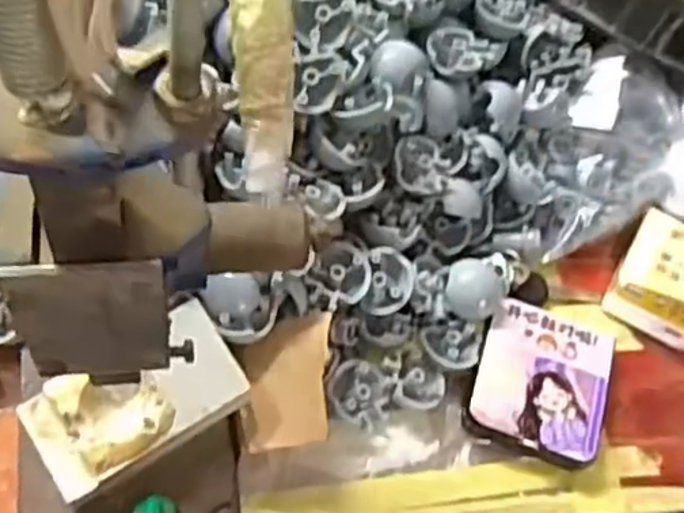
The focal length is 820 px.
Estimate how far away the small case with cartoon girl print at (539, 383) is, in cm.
47.6
